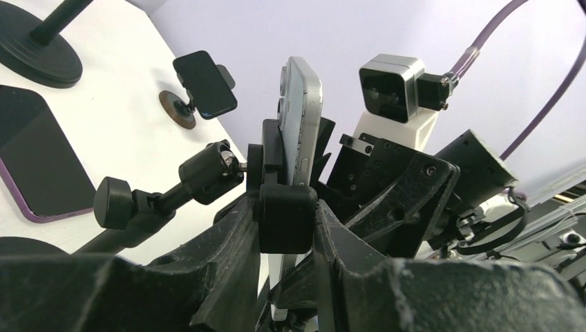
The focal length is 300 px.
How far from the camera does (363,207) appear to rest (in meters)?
0.188

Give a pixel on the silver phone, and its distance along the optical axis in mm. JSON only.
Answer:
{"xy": [303, 110], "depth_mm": 115}

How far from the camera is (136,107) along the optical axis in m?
0.493

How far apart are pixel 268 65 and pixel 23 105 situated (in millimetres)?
580

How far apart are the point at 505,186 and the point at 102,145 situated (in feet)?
1.431

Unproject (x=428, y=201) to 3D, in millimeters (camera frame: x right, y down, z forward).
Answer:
(78, 19, 179)

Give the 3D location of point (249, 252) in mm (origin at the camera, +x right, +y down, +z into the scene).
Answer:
(-13, 22, 81)

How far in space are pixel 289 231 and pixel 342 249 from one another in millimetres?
23

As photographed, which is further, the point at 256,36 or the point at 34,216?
the point at 256,36

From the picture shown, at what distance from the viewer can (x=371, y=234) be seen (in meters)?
0.172

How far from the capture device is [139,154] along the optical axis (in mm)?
429

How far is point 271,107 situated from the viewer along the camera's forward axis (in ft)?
2.675

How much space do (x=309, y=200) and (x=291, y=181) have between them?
14 mm

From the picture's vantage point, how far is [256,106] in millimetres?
821

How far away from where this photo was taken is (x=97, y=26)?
1.732 ft

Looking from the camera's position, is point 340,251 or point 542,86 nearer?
point 340,251

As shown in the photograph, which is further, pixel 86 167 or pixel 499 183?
pixel 86 167

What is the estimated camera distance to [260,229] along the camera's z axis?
100 mm
